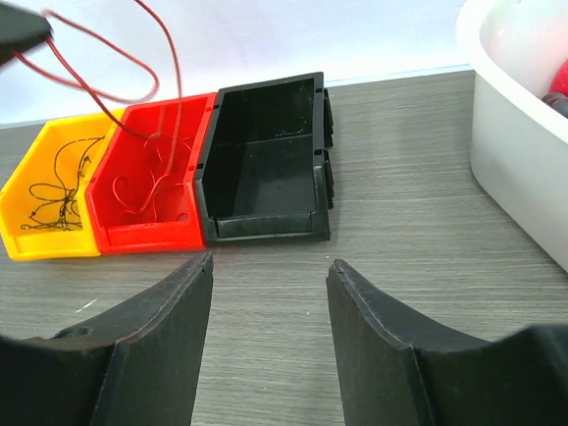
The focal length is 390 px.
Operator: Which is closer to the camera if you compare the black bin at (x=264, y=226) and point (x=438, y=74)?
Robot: That's the black bin at (x=264, y=226).
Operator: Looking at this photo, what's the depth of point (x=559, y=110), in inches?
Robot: Point (x=559, y=110) sits about 11.4 inches away.
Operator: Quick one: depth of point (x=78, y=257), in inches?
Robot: It's roughly 17.1 inches from the lens.
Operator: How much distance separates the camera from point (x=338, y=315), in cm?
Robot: Close to 12.1 centimeters.
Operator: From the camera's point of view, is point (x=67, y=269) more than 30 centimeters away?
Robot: yes
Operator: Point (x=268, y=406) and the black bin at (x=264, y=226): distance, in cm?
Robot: 14.9 centimeters
